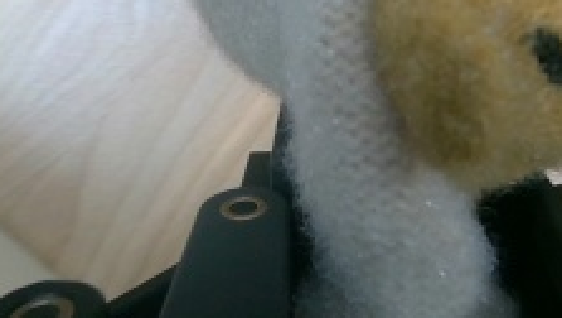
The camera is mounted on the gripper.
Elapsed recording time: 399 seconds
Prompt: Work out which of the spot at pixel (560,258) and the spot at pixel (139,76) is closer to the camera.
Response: The spot at pixel (560,258) sits closer.

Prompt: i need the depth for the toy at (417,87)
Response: Roughly 2.7 inches.

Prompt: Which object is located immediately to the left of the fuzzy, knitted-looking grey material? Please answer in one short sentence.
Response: A black part with a round, metal-rimmed hole is immediately to the left of the grey material.

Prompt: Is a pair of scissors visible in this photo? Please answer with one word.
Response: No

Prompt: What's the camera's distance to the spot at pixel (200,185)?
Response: Around 9.1 inches.

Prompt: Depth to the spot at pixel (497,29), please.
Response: 2.5 inches.

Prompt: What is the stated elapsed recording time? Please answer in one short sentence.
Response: The elapsed recording time is 399 seconds.

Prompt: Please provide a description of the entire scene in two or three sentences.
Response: The photo is a blurry close-up of fuzzy, light grey knitted-looking material beside a tan, furry form with a dark spot near the right edge. Black parts with round, metal-rimmed holes appear at the lower left. A pale surface with a wood-like grain is visible in the background.

